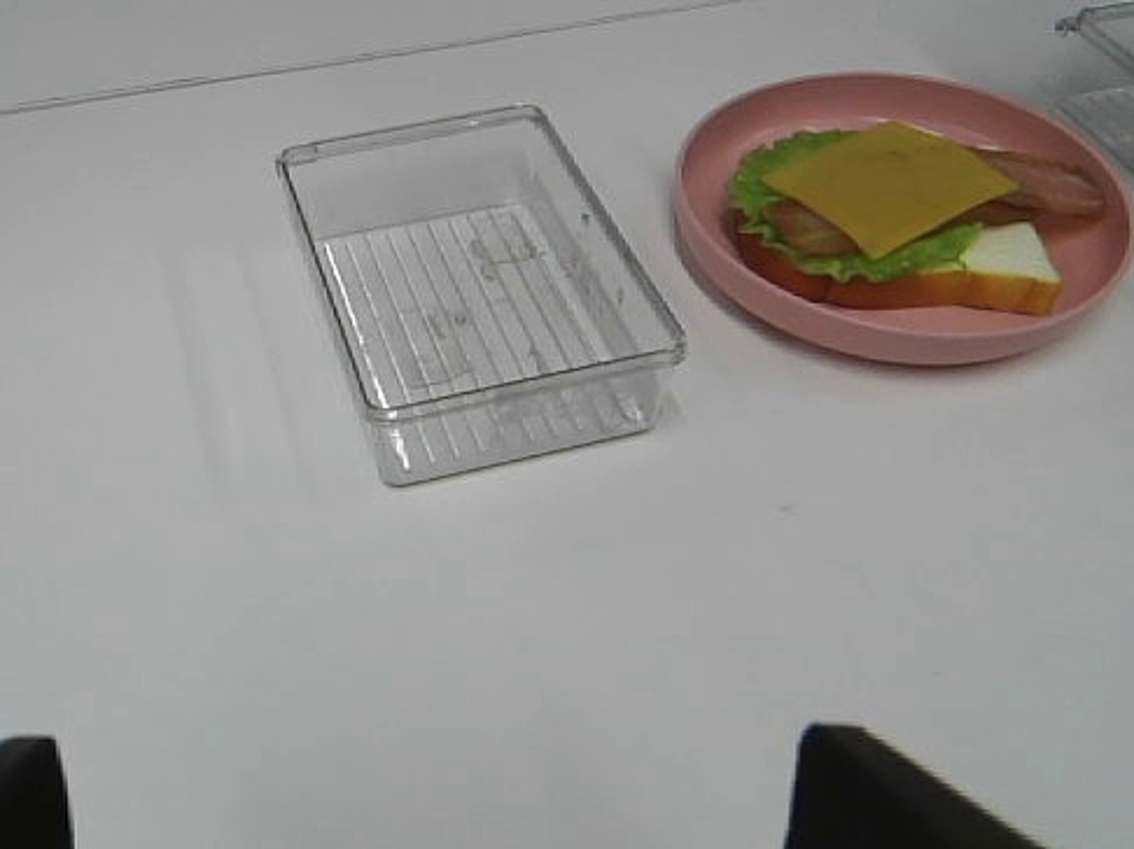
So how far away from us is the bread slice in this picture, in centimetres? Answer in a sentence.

In this image, the depth of the bread slice is roughly 51.6 cm.

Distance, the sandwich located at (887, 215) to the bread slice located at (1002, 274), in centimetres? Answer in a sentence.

The Euclidean distance from the sandwich located at (887, 215) to the bread slice located at (1002, 274) measures 5.6 cm.

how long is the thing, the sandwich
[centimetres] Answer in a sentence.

End to end, the sandwich spans about 15.0 cm.

